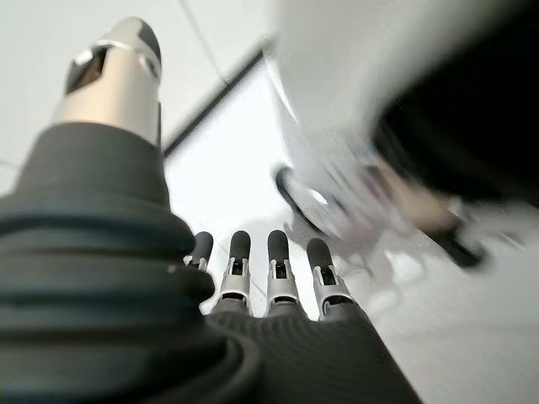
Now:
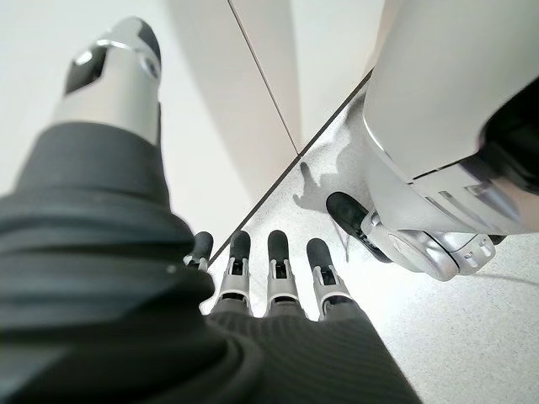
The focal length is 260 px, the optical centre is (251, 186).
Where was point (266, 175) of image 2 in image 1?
[186, 88]
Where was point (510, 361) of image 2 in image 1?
[375, 259]
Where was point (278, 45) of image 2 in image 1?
out of view
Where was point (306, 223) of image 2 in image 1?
[228, 150]
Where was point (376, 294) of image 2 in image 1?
[276, 208]
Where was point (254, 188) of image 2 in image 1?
[173, 98]
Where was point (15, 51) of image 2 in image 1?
out of view
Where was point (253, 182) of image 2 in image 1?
[170, 88]
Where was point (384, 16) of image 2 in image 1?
out of view
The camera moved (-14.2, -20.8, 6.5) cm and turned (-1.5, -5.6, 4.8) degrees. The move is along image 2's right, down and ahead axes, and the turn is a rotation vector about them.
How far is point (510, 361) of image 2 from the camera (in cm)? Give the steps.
Same point in image 1: (375, 259)
Lens distortion: too large to triangulate
Depth ≈ 50.1 cm
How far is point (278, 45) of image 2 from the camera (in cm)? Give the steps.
Same point in image 1: out of view, so can't triangulate
Depth ≈ 33.0 cm
